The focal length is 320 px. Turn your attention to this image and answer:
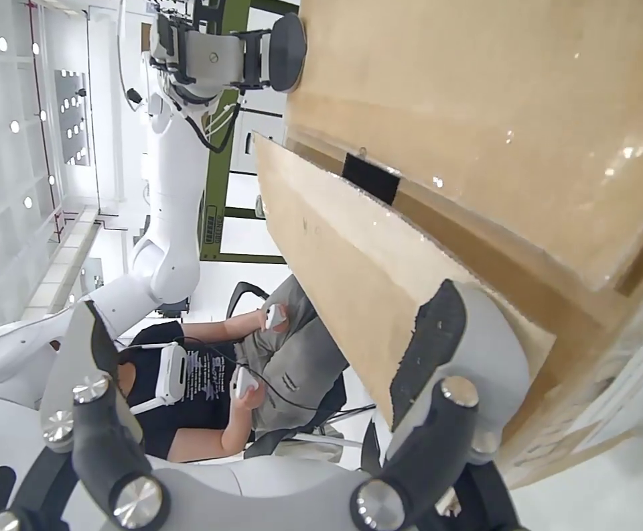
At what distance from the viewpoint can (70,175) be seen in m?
5.750

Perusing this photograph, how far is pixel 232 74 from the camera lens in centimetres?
29.4

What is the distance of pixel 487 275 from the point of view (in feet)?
0.427

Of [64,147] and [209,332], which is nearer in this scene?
[209,332]

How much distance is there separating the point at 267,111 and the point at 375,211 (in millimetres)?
1795

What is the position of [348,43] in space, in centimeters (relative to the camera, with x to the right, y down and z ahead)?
(1.7, -14.4, 21.2)

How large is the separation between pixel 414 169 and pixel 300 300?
2.545 ft

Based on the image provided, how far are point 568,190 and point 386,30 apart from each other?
0.134 m

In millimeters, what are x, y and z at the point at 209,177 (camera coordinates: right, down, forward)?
(-268, -208, 730)

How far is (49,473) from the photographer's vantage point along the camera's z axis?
0.060 meters

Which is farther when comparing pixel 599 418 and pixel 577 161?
pixel 599 418

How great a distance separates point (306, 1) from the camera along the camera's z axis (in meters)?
0.271

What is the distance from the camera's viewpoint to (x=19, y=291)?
15.256 feet

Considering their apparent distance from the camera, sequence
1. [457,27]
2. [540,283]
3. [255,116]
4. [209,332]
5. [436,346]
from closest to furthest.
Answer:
[436,346]
[540,283]
[457,27]
[209,332]
[255,116]

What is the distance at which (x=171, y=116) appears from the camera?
38.8 centimetres

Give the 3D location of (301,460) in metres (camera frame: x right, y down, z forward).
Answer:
(-0.031, 0.292, 0.454)

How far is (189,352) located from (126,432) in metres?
0.929

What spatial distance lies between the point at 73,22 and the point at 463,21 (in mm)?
8049

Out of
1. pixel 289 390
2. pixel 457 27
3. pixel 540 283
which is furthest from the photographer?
pixel 289 390

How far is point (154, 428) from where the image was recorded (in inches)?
28.89

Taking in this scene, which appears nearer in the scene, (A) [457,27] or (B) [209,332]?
(A) [457,27]

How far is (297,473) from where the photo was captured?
0.422m

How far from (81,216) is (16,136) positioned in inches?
67.79
